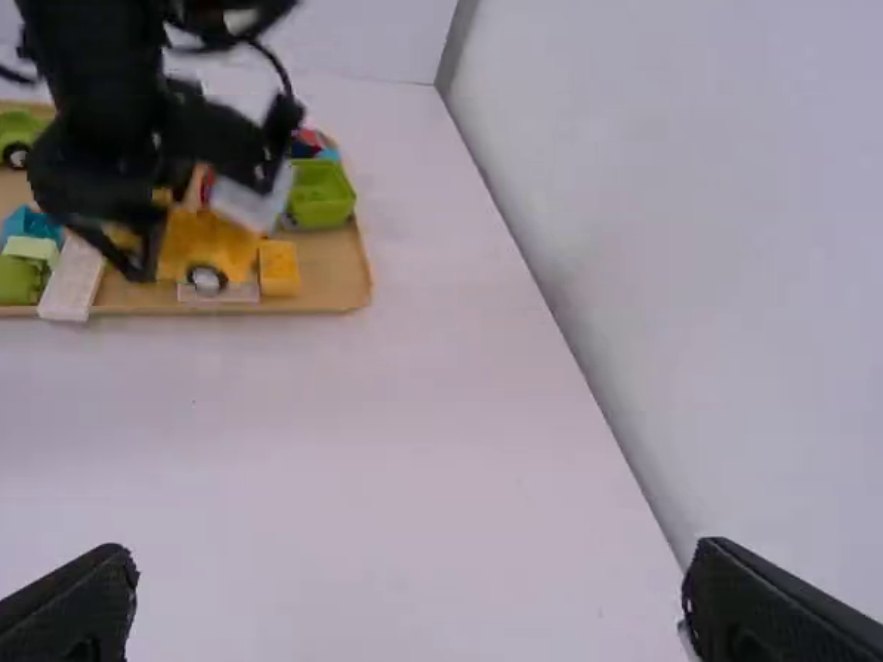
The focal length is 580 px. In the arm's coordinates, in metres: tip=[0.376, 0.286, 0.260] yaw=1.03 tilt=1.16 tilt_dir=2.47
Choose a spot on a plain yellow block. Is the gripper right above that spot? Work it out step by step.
Plain yellow block: at (278, 268)
Spot straight below the gripper: below the picture
Gap right in the picture ≈ -0.048 m
Gap up in the picture ≈ 0.344 m
Picture right, in the arm's axes = (cos(yaw), sin(yaw)) = (cos(1.03), sin(1.03)) = (0.515, 0.857)
Picture up, in the arm's axes = (-sin(yaw), cos(yaw)) = (-0.857, 0.515)
Move = gap right * picture right + gap up * picture up = -0.048 * (0.515, 0.857) + 0.344 * (-0.857, 0.515) = (-0.320, 0.136) m
Target = tip + move = (0.376, 0.286) + (-0.320, 0.136) = (0.056, 0.422) m
Length of the move = sqrt((-0.320)^2 + 0.136^2) = 0.348 m
Lined up (within 0.02 m)? 0.348 >= 0.02, so no
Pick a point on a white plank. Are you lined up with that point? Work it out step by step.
White plank: at (73, 280)
Spot straight below the gripper: below the picture
Gap right in the picture ≈ -0.198 m
Gap up in the picture ≈ 0.298 m
Picture right, in the arm's axes = (cos(yaw), sin(yaw)) = (cos(1.03), sin(1.03)) = (0.515, 0.857)
Picture up, in the arm's axes = (-sin(yaw), cos(yaw)) = (-0.857, 0.515)
Move = gap right * picture right + gap up * picture up = -0.198 * (0.515, 0.857) + 0.298 * (-0.857, 0.515) = (-0.357, -0.016) m
Target = tip + move = (0.376, 0.286) + (-0.357, -0.016) = (0.019, 0.270) m
Length of the move = sqrt((-0.357)^2 + (-0.016)^2) = 0.357 m
Lined up (within 0.02 m)? 0.357 >= 0.02, so no
